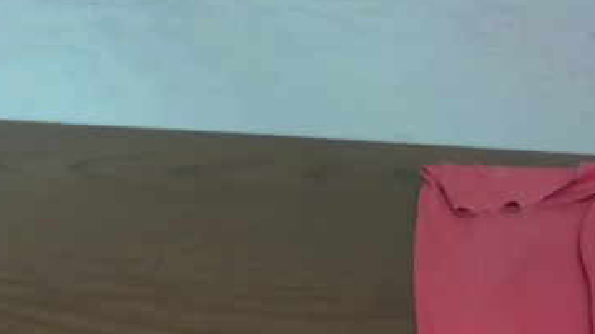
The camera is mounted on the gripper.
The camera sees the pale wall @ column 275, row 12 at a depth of 21.5 inches.
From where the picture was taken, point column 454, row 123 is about 22.9 inches away.
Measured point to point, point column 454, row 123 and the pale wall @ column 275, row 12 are 8.6 inches apart.
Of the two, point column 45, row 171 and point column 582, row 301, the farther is point column 45, row 171.
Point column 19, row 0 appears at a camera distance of 21.9 inches.
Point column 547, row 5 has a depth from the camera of 20.7 inches.
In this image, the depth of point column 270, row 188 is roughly 19.6 inches.
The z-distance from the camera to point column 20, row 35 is 22.5 inches.
